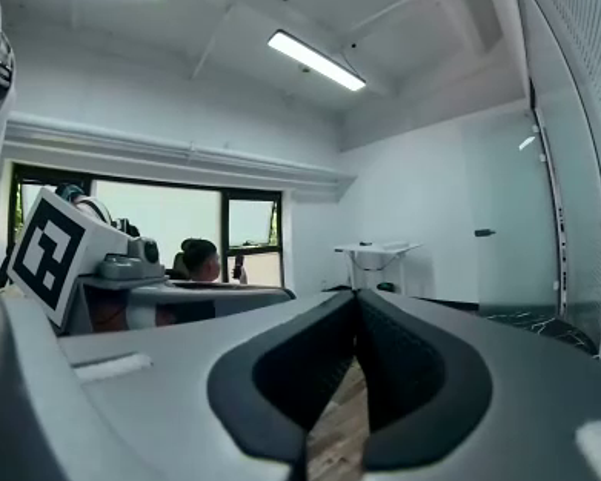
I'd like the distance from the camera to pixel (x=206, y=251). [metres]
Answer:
1.33 meters
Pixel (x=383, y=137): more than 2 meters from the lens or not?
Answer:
Yes
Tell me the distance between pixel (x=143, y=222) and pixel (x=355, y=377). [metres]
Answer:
2.79 meters
